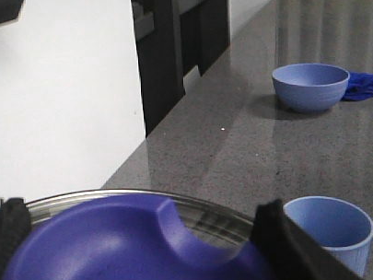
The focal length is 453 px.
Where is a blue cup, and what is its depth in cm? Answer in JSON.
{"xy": [328, 228], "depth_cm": 44.8}
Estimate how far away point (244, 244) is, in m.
0.11
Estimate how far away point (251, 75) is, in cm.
114.6
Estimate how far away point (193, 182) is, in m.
0.69
